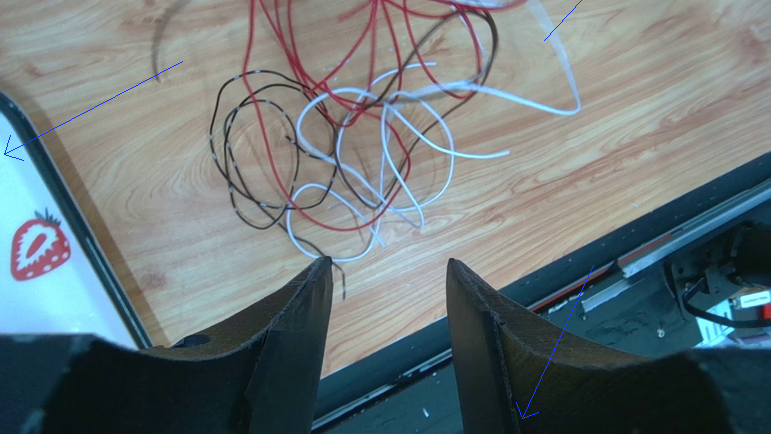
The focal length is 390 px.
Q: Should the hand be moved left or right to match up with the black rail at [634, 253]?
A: Right.
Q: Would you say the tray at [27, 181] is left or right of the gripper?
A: Left.
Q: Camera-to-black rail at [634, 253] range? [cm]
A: 38.3 centimetres.
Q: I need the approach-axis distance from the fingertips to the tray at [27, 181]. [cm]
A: 8.0 centimetres.
